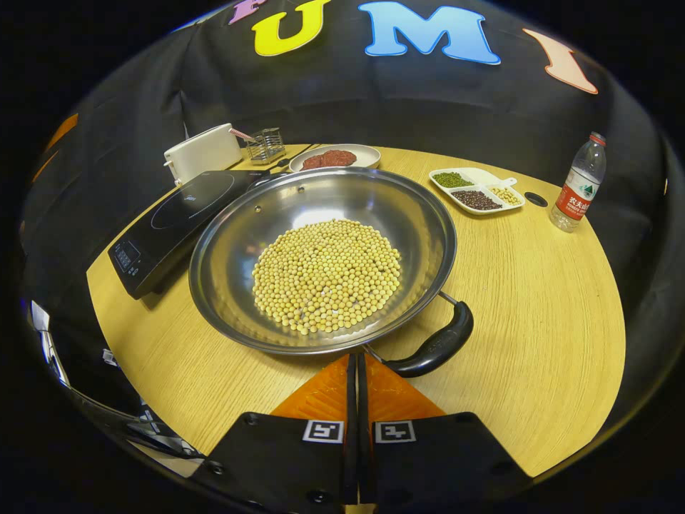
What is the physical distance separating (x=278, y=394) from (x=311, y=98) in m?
0.83

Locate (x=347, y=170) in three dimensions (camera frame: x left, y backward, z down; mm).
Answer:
(-5, -295, -136)

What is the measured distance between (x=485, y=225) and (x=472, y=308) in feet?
0.57

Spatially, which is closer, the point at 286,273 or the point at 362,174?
the point at 286,273

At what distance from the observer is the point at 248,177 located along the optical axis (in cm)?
39.9

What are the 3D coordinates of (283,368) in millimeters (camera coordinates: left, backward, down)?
(57, -184, 117)

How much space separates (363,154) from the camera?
1.723ft

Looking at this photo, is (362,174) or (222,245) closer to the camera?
(222,245)

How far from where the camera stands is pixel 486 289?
0.729 ft

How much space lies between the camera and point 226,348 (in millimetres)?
201

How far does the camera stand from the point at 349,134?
2.088 feet

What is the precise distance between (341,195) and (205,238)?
0.19 metres

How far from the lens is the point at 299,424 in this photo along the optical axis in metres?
0.06

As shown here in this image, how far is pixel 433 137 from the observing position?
52.2 cm

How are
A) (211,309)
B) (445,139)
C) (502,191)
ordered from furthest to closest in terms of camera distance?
(445,139)
(502,191)
(211,309)

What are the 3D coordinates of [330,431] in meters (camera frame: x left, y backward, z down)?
(0.006, -0.059, 0.070)

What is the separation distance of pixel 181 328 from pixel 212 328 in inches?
2.06

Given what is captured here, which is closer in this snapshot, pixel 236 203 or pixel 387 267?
pixel 387 267

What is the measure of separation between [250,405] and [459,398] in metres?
0.19

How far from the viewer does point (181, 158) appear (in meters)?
0.44

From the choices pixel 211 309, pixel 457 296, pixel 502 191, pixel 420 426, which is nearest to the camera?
pixel 420 426

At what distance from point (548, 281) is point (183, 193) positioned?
68.1 cm

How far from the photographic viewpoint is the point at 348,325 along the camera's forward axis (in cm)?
20.3
